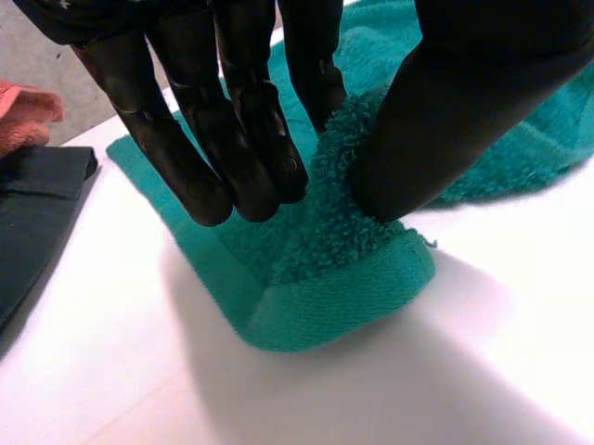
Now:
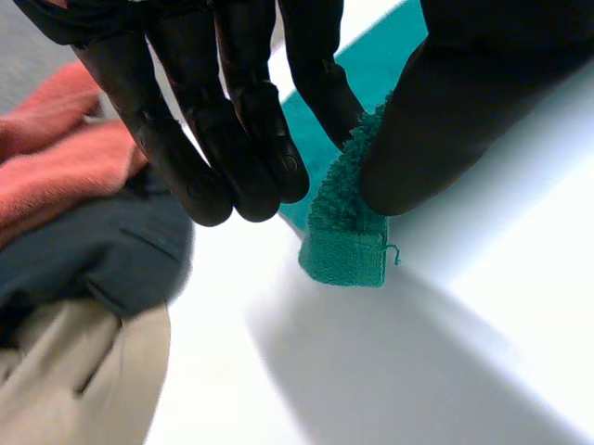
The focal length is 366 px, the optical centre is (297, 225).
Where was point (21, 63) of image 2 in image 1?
out of view
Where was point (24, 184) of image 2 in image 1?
out of view
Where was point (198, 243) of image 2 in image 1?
[53, 289]
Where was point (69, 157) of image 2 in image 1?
out of view
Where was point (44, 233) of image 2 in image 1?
out of view
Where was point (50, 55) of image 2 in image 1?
out of view
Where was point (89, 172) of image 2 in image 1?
out of view
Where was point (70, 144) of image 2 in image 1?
out of view
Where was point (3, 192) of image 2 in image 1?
out of view
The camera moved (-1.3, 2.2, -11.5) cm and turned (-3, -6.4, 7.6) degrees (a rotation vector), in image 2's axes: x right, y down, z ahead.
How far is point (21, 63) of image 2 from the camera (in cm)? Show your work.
Match in image 1: out of view, so can't triangulate
Depth by eye ≈ 55.4 cm
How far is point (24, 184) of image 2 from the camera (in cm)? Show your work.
Match in image 1: out of view, so can't triangulate
Depth by eye ≈ 25.5 cm
